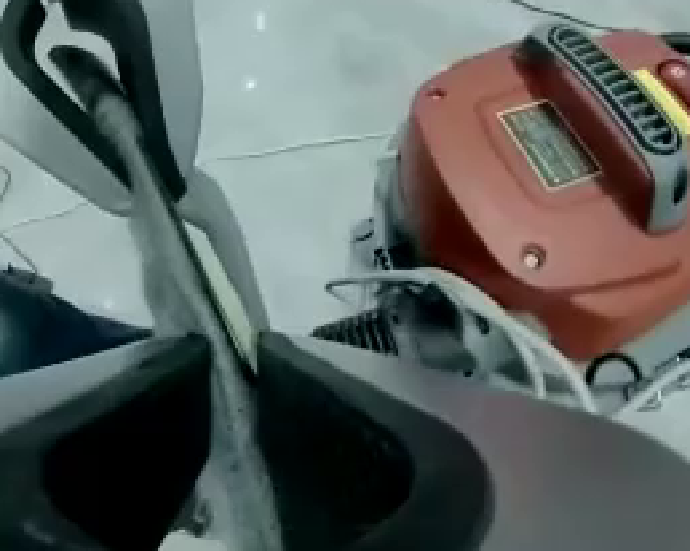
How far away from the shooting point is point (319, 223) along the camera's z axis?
0.738 m

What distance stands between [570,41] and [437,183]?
0.122m

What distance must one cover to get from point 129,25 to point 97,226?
2.696ft

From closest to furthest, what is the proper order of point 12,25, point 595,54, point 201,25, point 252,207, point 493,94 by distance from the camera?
1. point 12,25
2. point 595,54
3. point 493,94
4. point 252,207
5. point 201,25

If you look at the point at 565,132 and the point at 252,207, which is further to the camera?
the point at 252,207

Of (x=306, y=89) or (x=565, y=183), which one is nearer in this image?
(x=565, y=183)

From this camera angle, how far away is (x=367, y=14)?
0.903 metres

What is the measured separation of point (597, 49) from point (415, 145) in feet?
0.422

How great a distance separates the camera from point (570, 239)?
0.214 metres

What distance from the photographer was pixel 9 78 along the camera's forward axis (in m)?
0.089

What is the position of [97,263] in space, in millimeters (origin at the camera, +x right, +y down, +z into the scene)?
(-510, 1, 753)

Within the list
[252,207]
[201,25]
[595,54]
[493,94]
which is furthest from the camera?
[201,25]

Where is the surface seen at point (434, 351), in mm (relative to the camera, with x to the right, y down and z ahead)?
(52, 45, 251)

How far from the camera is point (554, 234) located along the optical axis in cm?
21.6

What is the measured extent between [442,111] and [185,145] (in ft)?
0.587

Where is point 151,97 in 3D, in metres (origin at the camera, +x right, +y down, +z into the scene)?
(-0.066, -0.060, 0.118)

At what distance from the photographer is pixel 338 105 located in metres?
0.819

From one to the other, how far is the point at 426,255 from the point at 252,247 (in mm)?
518

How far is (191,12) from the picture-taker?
0.112 m

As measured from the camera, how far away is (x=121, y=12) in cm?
10.2

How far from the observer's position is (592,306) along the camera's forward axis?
0.216 meters

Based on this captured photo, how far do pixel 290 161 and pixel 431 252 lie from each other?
1.926ft

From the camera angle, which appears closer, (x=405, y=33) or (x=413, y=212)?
(x=413, y=212)
